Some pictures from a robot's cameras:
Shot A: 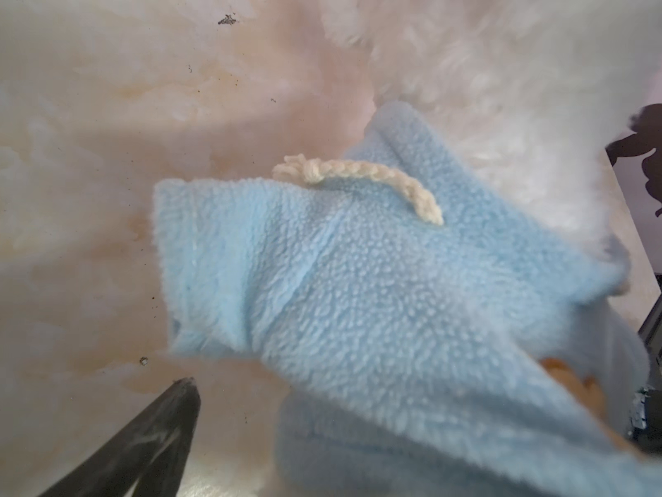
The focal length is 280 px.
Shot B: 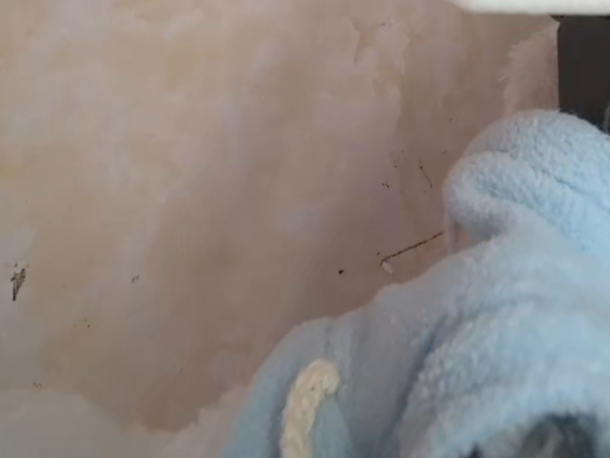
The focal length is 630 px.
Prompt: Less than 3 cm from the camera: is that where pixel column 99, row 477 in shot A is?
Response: Nope

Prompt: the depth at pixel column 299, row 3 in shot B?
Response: It's 35.8 cm away.

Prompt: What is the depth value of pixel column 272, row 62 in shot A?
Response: 19.5 cm.

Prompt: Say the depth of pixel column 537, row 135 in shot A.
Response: Pixel column 537, row 135 in shot A sits about 8.2 cm away.

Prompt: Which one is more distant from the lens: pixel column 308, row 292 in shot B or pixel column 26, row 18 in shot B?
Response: Farther: pixel column 26, row 18 in shot B

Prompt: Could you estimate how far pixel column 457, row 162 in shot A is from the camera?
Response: Roughly 7.6 cm.

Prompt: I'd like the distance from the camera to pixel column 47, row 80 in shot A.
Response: Roughly 13.2 cm.

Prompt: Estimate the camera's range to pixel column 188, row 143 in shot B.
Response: It's 35.7 cm away.

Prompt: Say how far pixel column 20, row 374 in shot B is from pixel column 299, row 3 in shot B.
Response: The distance is about 20.6 cm.

